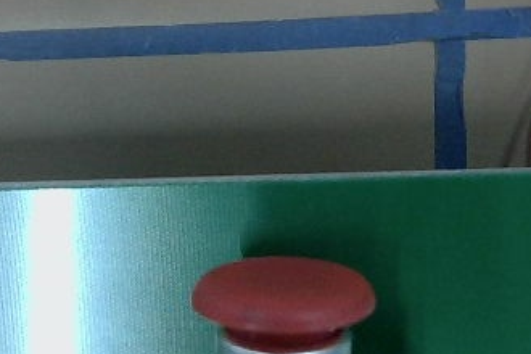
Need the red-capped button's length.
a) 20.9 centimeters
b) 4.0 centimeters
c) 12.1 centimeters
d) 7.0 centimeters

b)

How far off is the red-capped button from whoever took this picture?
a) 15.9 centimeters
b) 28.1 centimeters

a)

